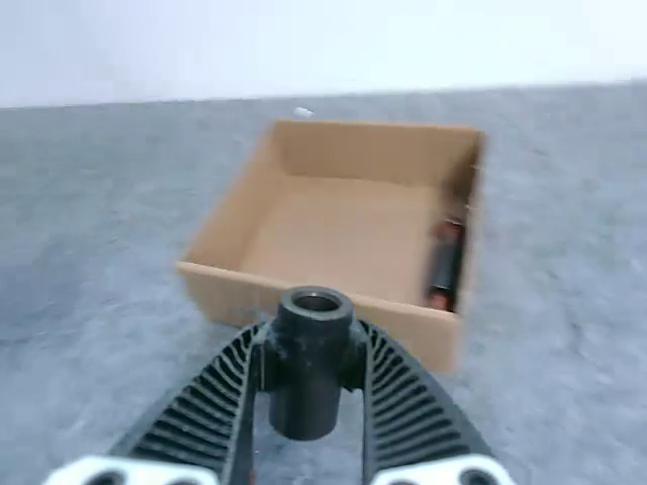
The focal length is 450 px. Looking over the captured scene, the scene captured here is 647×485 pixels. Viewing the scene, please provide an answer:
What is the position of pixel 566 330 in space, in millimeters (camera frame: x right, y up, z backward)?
(123, -47, -243)

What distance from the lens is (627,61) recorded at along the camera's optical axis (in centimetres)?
37.9

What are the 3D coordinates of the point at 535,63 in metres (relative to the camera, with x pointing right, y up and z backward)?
(0.173, 0.156, -0.397)

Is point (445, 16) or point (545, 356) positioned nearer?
point (545, 356)

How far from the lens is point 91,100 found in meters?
0.54

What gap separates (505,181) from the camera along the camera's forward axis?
329 mm

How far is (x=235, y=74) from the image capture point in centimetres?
47.3

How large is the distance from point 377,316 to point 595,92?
1.006 feet

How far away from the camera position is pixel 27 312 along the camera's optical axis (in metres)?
0.32

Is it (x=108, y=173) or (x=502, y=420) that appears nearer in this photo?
(x=502, y=420)

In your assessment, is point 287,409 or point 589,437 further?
point 589,437

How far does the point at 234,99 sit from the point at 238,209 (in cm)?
23.4

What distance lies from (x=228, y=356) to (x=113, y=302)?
24.6 centimetres

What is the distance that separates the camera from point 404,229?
0.31 metres

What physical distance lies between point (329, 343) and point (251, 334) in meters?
0.02

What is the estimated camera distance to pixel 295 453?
225mm

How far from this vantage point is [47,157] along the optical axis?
0.47m

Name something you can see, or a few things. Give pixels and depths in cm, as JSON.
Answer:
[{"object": "stiff black sleeve", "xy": [308, 379], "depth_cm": 11.1}]
